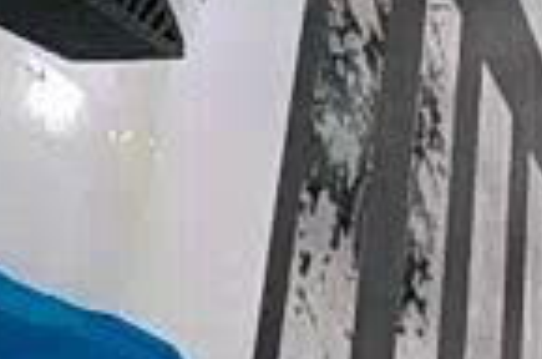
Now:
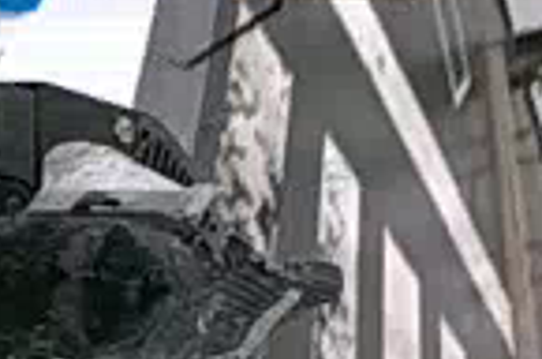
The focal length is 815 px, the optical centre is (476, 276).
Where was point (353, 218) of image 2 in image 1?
[453, 50]
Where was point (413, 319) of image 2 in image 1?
[504, 152]
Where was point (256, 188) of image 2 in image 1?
[365, 19]
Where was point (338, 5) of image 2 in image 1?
out of view
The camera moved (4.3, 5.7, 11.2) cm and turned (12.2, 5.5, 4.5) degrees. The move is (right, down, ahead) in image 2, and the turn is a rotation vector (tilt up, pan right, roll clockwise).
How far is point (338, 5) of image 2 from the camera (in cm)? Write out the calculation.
Same point in image 1: out of view, so can't triangulate
Estimated depth ≈ 410.9 cm
